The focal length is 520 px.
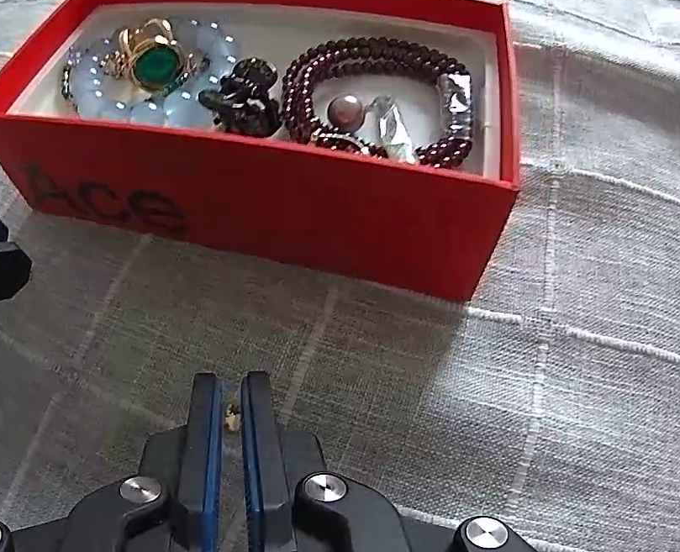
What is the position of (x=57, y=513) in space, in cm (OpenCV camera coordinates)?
(-8.2, 7.5, 12.9)

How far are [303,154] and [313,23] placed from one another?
0.275 feet

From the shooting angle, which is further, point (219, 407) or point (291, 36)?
point (291, 36)

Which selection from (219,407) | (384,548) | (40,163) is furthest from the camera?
(40,163)

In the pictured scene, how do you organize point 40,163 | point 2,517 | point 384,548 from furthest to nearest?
point 40,163, point 2,517, point 384,548

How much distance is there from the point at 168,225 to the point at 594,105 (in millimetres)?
195

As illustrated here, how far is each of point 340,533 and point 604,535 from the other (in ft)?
0.35

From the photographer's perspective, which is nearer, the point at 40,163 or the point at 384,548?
the point at 384,548

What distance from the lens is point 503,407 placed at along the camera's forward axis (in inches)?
5.85

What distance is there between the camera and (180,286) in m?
0.17

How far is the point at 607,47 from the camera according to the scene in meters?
0.22

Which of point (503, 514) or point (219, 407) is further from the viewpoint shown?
point (503, 514)

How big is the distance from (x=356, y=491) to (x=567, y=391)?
100 millimetres

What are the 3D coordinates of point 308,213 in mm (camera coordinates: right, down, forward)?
(-9, -18, 146)

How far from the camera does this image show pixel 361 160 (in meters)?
0.12

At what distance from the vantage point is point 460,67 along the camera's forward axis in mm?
167

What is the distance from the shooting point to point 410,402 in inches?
5.90

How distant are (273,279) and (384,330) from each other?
40 millimetres

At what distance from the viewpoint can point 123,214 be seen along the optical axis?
0.565 feet

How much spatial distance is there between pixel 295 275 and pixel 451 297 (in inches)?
2.05

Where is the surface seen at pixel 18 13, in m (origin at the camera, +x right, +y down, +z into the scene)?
(-0.213, -0.183, 0.272)

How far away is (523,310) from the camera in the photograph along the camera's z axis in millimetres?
167

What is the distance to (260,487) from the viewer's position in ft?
0.26
